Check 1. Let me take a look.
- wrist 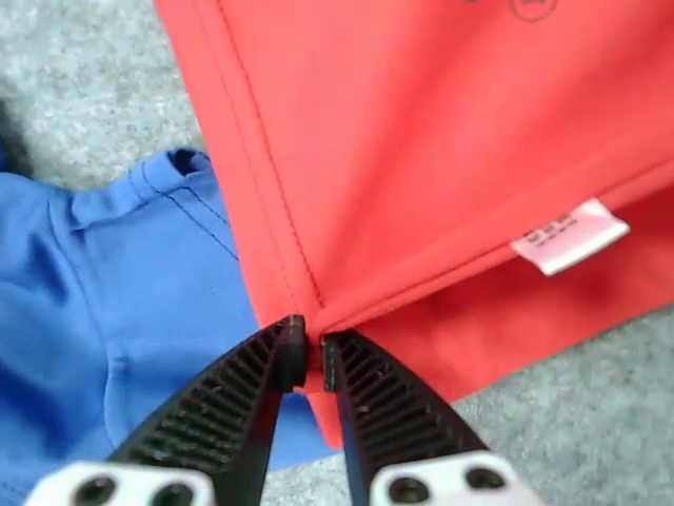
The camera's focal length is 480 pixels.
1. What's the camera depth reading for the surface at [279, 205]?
Approximately 129 mm.
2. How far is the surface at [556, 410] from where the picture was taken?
135 mm.
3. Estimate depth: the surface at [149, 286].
The surface at [149, 286] sits about 151 mm away.
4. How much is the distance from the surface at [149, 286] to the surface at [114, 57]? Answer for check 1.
Around 71 mm, point to point.
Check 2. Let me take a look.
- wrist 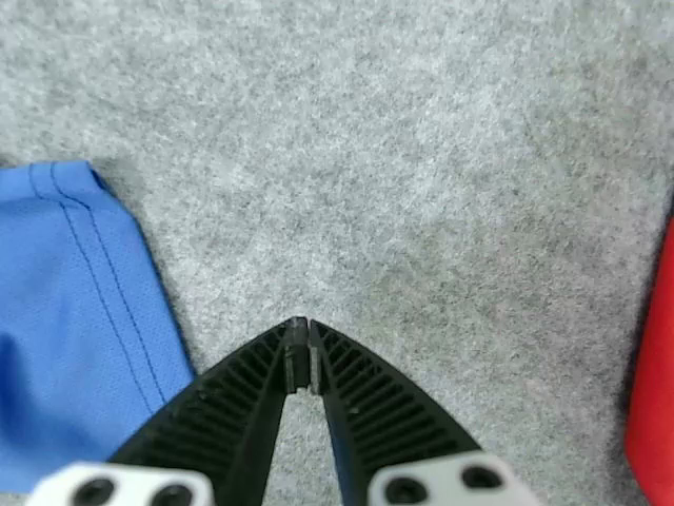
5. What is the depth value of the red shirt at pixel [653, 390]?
About 152 mm from the camera.
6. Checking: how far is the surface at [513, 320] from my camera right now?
It's about 161 mm away.
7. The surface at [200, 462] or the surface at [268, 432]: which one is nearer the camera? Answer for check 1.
The surface at [200, 462] is closest.
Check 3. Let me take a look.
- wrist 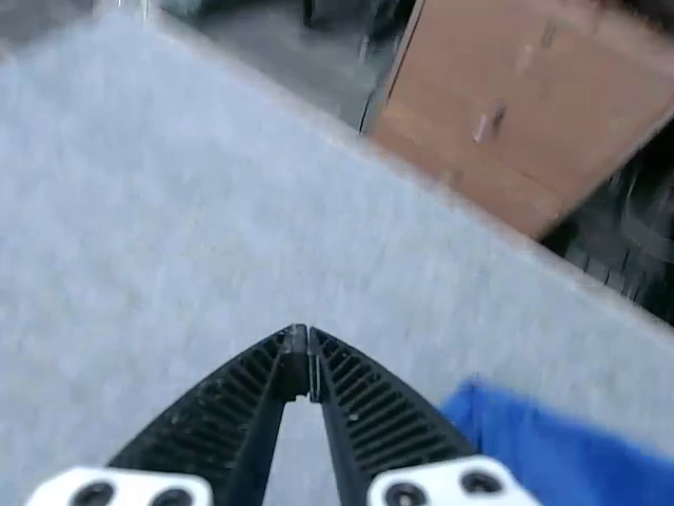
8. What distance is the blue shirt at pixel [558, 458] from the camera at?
About 292 mm.
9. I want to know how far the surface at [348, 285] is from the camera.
323 mm from the camera.
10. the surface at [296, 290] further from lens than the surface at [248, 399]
Yes.
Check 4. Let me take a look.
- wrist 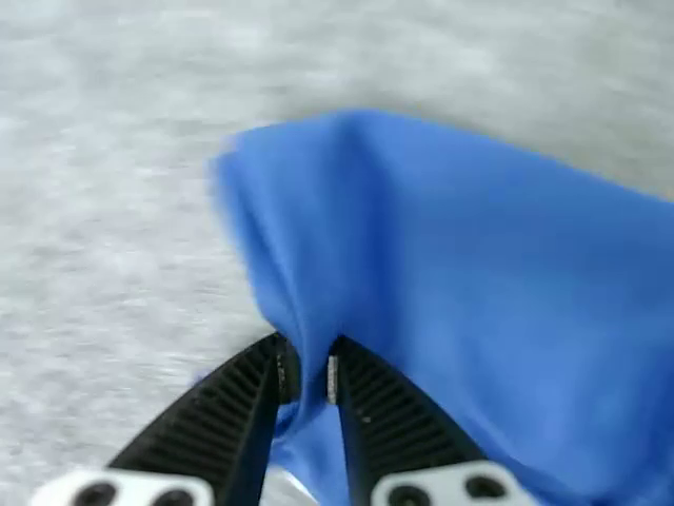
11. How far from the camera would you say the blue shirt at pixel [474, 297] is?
Approximately 153 mm.
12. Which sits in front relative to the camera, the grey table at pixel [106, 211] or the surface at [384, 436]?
The surface at [384, 436] is the nearer one.
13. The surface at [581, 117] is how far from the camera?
I'd estimate 142 mm.
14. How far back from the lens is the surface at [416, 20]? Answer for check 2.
143 mm from the camera.
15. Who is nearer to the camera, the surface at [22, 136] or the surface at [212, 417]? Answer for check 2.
The surface at [212, 417] is nearer the lens.
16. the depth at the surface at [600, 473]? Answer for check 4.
Somewhere near 161 mm.
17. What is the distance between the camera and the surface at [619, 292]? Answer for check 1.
Looks like 121 mm.
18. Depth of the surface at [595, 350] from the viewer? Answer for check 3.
335 mm, roughly.
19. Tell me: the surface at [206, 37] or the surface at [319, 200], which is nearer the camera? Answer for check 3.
It looks like the surface at [319, 200] is nearer.
